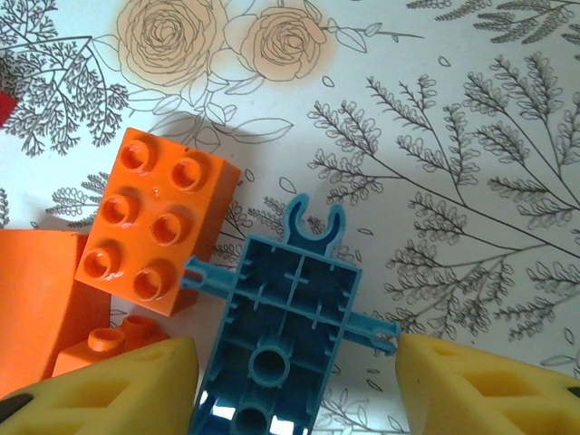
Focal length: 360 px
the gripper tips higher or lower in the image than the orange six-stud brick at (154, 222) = lower
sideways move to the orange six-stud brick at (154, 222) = left by 3.9 cm
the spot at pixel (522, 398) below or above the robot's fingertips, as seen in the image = below
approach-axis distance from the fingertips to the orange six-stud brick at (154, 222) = 1.9 cm
